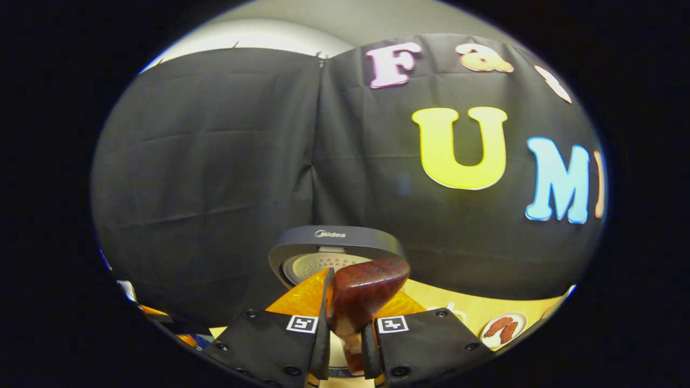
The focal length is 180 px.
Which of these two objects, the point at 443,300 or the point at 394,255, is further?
the point at 443,300

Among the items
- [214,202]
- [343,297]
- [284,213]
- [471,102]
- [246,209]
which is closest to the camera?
[343,297]

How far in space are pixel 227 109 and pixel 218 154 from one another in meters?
0.28

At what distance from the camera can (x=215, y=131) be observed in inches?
24.44

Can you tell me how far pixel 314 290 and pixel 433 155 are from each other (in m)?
0.57

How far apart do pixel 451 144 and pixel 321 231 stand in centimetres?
51.4

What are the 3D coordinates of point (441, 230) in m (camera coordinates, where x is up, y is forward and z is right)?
(-0.129, 0.536, 0.333)

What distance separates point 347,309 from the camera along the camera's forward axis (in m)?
0.06

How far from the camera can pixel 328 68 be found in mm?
849

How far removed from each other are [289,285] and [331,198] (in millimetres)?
643

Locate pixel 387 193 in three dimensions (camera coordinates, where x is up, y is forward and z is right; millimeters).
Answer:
(21, 663, 160)

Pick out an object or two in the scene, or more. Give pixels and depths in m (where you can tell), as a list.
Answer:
- cooker lid (334, 250): 0.201 m
- spoon handle (366, 291): 0.060 m
- dish (501, 328)

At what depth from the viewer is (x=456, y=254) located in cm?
50.1

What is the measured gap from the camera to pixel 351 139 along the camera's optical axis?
30.43 inches

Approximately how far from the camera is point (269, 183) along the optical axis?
0.87 meters

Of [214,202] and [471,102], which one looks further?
[214,202]

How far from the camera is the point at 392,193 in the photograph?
0.65 meters

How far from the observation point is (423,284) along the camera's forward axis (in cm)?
55.5
